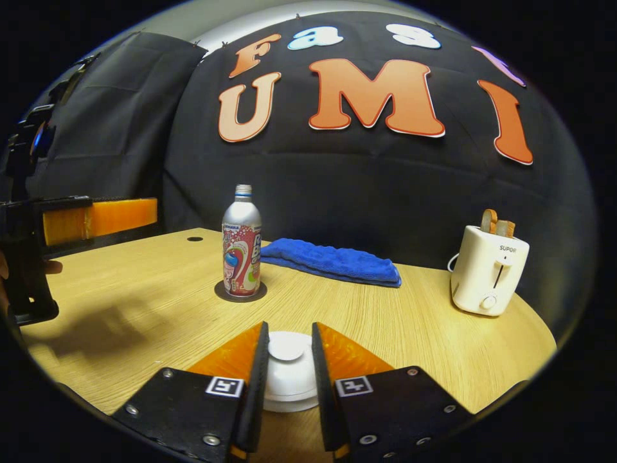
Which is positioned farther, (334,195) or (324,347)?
(334,195)

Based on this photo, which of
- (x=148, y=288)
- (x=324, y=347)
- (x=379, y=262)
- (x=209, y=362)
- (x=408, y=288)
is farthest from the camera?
(x=379, y=262)

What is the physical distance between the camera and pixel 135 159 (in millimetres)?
574

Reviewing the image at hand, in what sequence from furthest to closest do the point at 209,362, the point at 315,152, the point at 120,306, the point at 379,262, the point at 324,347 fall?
the point at 315,152
the point at 379,262
the point at 120,306
the point at 324,347
the point at 209,362

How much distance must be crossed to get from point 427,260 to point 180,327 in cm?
58.0

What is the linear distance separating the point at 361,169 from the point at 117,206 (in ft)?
1.665

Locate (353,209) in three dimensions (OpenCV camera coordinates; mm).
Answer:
(122, -65, 537)

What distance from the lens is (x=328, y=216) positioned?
570 millimetres

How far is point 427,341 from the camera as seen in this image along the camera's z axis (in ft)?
0.696

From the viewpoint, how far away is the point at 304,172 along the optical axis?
56.3 centimetres

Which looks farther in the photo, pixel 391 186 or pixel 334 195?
pixel 334 195

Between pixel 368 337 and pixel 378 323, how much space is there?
45 mm

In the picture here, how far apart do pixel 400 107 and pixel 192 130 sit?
81.2 cm

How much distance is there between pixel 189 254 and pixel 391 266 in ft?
1.635

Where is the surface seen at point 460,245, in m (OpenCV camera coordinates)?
(0.412, 0.040, 0.442)

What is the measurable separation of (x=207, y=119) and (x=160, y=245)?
23.66 inches

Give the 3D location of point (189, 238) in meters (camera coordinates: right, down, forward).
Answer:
(-0.406, 0.025, 0.618)

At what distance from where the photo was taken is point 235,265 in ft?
0.962

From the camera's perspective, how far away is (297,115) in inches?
20.58

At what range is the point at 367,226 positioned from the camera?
21.02 inches

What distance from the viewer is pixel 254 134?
0.591 metres

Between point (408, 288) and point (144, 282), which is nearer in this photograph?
point (144, 282)

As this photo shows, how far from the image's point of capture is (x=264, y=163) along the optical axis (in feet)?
1.977
